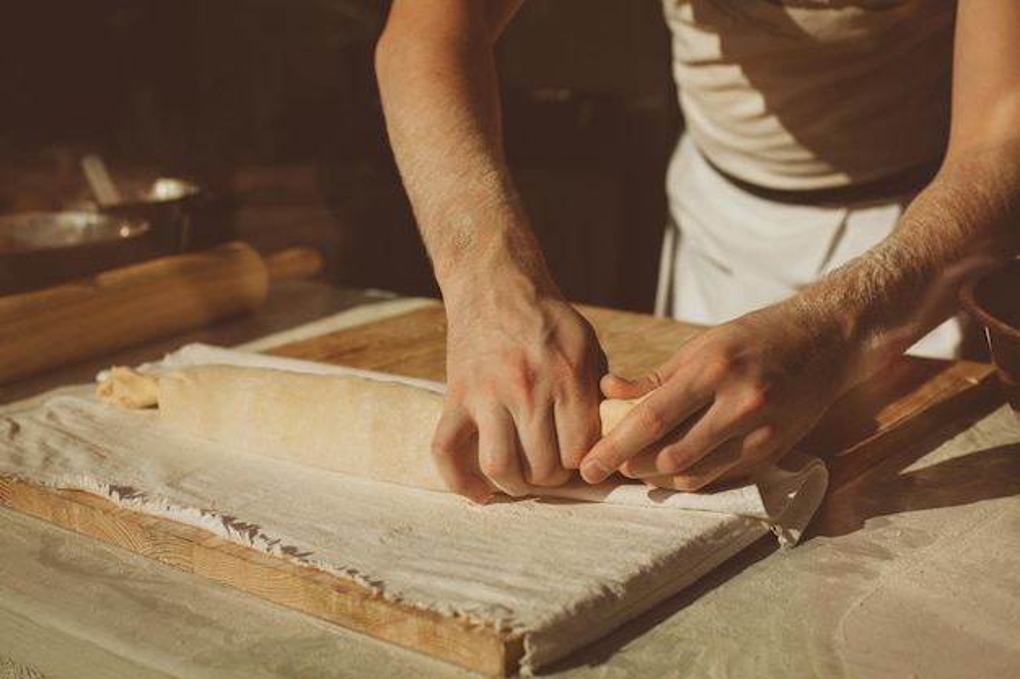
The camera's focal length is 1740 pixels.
### Say the depth of the rolled dough log. Tell me briefly.
Looks like 111.9 centimetres.

### need distance the rolled dough log seen at x=303, y=419 to the spot at pixel x=737, y=473
Tell me briefly.
Just about 28.3 centimetres.

### From where this photo was taken, how far away is the spot at pixel x=258, y=461? Tell me briefly.
Close to 112.6 centimetres.

